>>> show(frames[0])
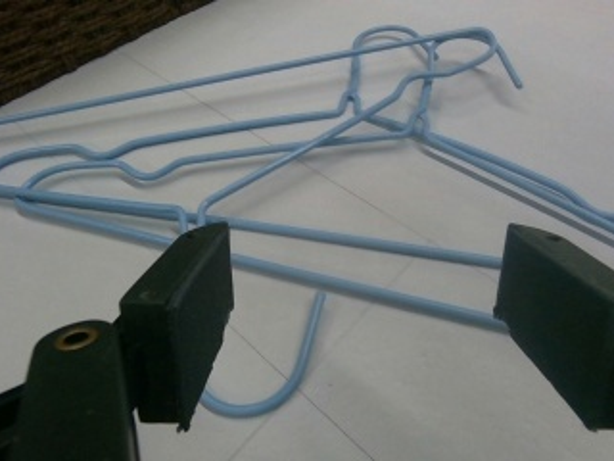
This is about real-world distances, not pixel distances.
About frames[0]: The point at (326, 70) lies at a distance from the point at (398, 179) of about 11.4 centimeters.
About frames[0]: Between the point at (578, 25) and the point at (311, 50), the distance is 20.4 centimeters.
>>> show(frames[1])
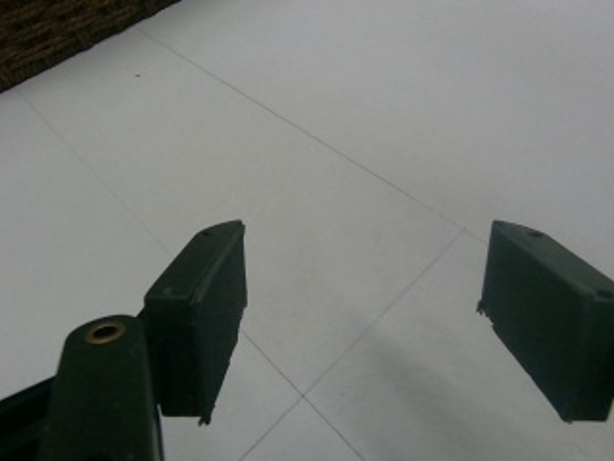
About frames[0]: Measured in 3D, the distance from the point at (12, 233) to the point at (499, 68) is 31.4 centimeters.
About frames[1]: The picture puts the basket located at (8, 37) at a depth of 26.8 centimeters.
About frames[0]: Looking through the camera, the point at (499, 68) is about 28.1 centimeters away.
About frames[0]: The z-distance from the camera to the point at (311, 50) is 30.9 centimeters.
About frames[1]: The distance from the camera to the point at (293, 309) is 16.2 centimeters.
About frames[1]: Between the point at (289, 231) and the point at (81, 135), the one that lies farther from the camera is the point at (81, 135).
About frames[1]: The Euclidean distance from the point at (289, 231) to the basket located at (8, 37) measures 23.1 centimeters.
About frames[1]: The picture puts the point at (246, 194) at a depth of 20.0 centimeters.
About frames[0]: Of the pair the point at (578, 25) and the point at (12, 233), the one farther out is the point at (578, 25).
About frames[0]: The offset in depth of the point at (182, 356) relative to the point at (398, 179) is -15.4 centimeters.
